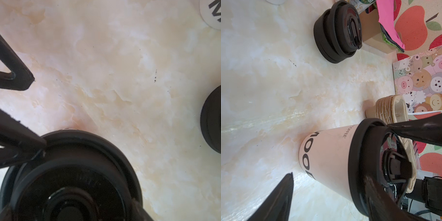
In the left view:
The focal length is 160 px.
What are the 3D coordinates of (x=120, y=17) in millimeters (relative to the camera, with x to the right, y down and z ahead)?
(9, -105, 211)

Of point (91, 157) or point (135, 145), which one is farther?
point (135, 145)

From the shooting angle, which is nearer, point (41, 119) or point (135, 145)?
point (41, 119)

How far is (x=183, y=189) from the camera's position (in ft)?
0.791

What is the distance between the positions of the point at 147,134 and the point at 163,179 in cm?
6.0

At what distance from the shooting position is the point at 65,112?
0.200 metres

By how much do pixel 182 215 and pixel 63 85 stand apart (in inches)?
8.80

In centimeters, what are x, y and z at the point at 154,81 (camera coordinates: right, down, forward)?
(5.1, -3.4, 22.5)

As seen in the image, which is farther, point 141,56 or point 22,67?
point 141,56

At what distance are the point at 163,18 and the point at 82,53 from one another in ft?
0.346

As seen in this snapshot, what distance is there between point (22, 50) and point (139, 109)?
0.160m

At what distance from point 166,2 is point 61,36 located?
13.1cm

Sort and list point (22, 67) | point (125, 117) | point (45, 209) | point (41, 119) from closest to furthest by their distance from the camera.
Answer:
point (45, 209) → point (22, 67) → point (41, 119) → point (125, 117)

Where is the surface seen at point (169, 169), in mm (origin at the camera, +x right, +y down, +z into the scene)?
(73, 72, 235)

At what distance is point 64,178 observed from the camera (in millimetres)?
83

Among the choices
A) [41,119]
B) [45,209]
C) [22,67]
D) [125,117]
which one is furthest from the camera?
[125,117]

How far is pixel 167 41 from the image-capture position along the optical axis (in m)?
0.226

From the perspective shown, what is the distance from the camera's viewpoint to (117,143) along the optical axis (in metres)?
0.217

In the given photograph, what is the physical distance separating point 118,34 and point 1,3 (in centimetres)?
14.5

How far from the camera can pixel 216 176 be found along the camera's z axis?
0.250 metres

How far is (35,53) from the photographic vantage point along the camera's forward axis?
7.40 inches

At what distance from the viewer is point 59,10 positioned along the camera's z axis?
0.193 metres

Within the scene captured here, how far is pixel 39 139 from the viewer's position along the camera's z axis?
77mm
